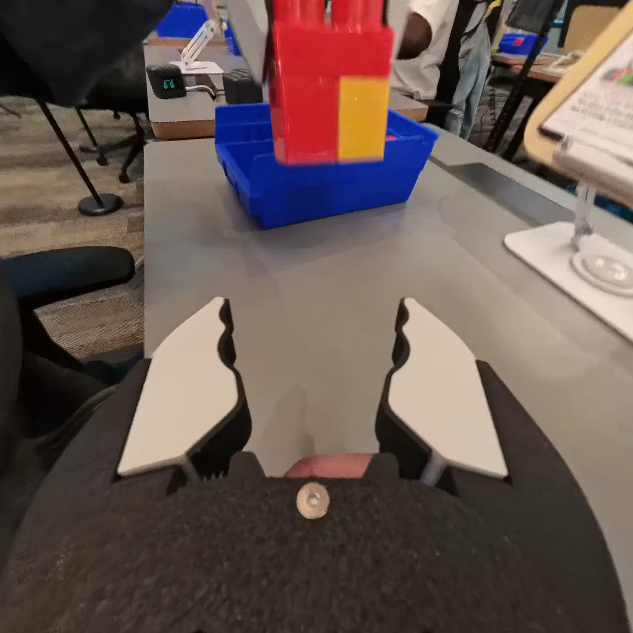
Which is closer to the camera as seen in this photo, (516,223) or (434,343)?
(434,343)

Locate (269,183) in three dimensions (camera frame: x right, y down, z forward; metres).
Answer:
(-0.059, -0.167, 0.334)

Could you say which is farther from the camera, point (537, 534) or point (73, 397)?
point (73, 397)

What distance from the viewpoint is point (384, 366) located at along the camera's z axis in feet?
0.84

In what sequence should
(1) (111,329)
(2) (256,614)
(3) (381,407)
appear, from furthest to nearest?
1. (1) (111,329)
2. (3) (381,407)
3. (2) (256,614)

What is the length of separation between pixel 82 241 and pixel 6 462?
1.74 meters

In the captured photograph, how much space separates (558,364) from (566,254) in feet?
0.70

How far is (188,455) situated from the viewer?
0.06m

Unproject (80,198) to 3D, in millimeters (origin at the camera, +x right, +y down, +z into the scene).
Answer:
(-1551, -774, 1748)

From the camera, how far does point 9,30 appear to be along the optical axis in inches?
8.40

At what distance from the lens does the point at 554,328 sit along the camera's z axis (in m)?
0.30

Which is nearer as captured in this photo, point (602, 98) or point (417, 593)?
point (417, 593)

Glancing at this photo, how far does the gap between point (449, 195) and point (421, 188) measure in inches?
2.08

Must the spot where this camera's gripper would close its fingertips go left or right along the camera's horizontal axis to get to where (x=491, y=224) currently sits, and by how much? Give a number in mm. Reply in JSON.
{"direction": "right", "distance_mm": 286}

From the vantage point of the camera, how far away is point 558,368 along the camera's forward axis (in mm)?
266

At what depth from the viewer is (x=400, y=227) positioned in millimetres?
413

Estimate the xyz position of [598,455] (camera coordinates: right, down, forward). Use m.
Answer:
(0.228, 0.113, 0.215)

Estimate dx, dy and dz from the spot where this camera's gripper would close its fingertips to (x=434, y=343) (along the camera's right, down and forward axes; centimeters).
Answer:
(4.2, 1.9, -5.0)

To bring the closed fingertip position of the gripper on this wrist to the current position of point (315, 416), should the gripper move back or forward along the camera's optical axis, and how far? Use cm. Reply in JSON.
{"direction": "forward", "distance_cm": 7.9}

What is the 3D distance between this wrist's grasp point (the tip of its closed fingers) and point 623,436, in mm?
295

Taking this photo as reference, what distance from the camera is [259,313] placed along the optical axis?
289 millimetres

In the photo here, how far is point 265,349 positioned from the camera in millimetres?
261

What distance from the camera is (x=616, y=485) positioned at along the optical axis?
7.94 inches

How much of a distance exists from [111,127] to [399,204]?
11.099ft

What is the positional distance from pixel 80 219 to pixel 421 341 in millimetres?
2183

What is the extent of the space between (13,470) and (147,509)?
25.9 cm

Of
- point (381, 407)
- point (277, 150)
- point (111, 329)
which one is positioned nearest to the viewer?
point (381, 407)
